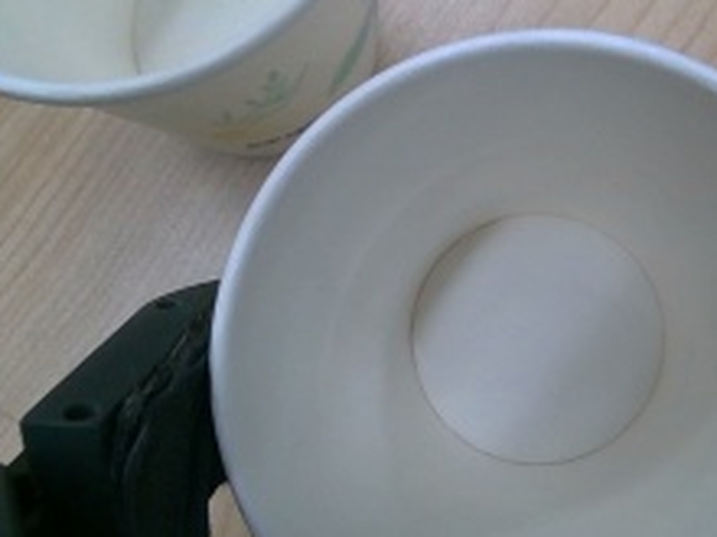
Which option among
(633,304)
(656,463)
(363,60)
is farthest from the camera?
(363,60)

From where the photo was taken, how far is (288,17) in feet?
0.267

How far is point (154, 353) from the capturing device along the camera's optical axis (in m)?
0.078

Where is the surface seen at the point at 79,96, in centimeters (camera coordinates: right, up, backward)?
(-3.0, 1.9, -8.3)

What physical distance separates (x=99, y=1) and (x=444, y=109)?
0.343 ft

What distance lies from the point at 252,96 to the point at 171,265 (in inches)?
2.78

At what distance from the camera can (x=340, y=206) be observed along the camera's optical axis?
9.1cm

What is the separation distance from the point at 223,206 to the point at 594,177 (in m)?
0.088

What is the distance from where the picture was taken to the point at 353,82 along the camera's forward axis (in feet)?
0.476

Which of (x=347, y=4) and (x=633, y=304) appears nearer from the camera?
(x=347, y=4)

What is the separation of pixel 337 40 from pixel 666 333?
0.237 feet

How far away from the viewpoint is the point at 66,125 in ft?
0.550

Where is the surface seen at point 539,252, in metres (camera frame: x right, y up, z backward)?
(0.033, 0.003, -0.126)

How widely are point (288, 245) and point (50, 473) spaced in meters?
0.035

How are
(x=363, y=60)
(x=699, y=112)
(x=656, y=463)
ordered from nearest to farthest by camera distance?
(x=699, y=112) → (x=656, y=463) → (x=363, y=60)

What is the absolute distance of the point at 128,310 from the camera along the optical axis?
0.163 metres

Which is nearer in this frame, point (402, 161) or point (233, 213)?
point (402, 161)

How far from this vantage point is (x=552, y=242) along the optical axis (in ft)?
0.411

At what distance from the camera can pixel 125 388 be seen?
7.1 cm

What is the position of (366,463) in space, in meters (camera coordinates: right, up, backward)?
(0.001, -0.027, -0.097)

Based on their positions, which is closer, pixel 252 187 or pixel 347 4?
pixel 347 4

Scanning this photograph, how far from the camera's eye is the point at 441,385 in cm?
13.1

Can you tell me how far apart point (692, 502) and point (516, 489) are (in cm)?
3.0
